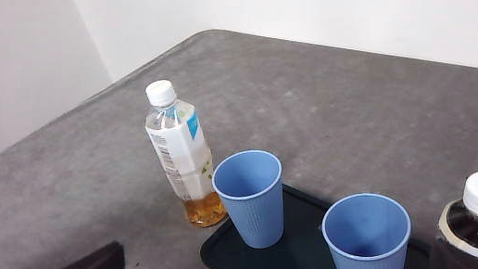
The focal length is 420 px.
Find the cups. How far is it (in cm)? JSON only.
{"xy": [250, 197], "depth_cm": 46.2}
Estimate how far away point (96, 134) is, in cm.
82.7
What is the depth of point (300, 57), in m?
0.925
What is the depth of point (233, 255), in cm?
53.6
